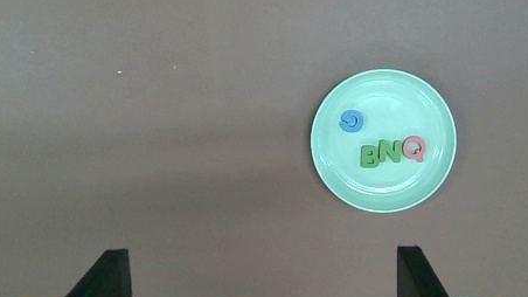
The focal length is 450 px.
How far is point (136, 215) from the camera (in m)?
0.664
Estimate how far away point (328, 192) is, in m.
0.647
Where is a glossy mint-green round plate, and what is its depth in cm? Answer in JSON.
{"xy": [382, 126], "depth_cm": 63.4}
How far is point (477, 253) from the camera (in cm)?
64.0
